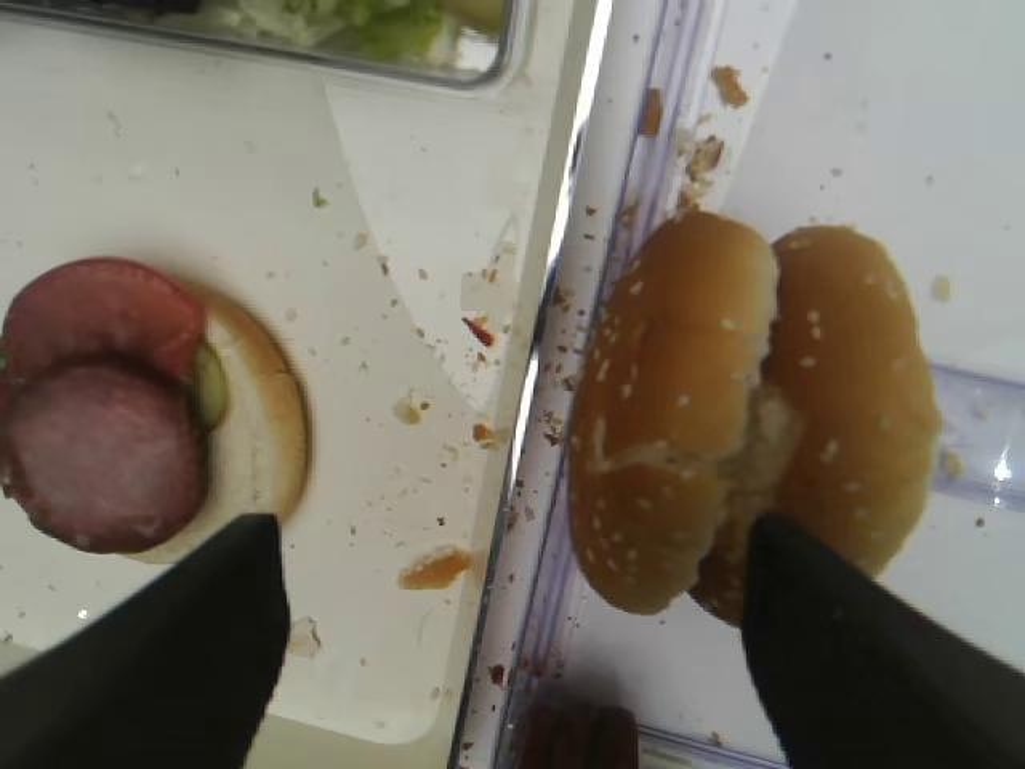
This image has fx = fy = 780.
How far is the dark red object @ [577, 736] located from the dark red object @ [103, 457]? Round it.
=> Approximately 6 in
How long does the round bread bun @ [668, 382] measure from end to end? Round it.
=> Approximately 3 in
